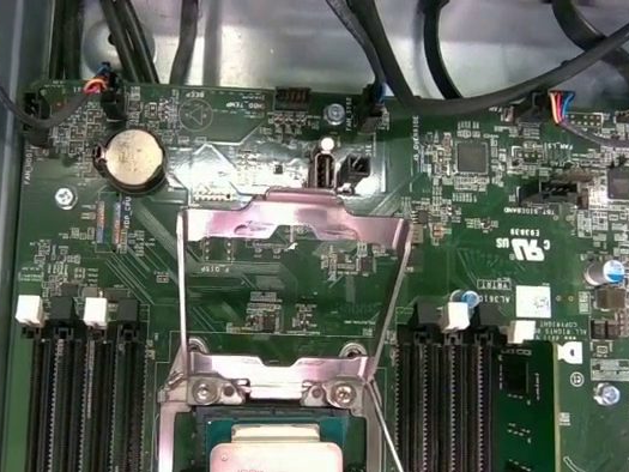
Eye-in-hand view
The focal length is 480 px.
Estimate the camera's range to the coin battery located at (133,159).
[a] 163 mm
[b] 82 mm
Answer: a
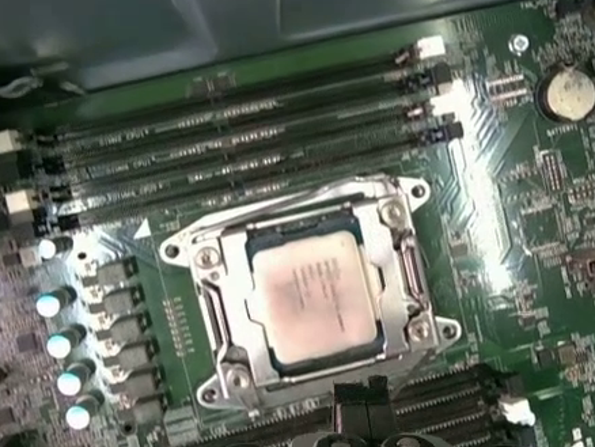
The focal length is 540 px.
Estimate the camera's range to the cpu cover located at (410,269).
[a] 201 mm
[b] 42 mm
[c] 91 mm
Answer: a
